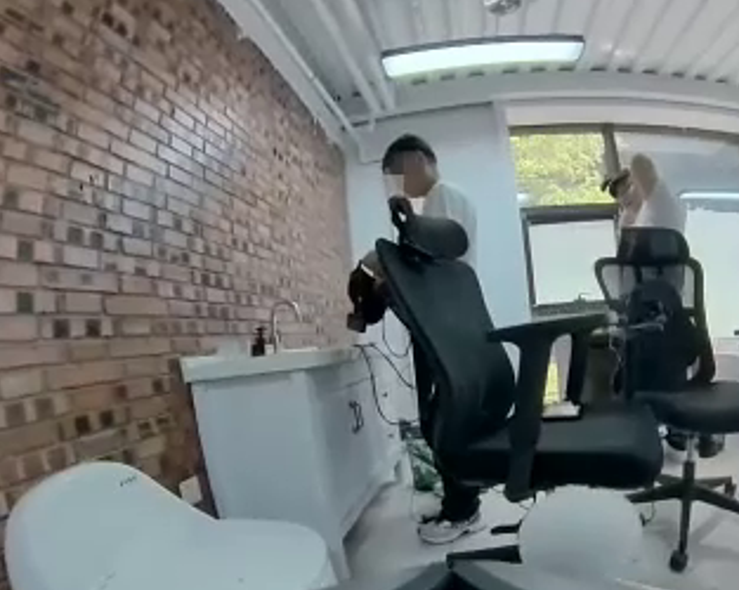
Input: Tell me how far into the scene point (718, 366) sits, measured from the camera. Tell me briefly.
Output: Roughly 165 centimetres.
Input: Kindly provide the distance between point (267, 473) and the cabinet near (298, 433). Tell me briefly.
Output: Around 20 centimetres.
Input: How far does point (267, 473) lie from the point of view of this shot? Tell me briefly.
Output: It's roughly 109 centimetres from the lens.
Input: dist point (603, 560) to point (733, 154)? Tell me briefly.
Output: About 434 centimetres.
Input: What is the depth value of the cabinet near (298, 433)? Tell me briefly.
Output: Around 106 centimetres.
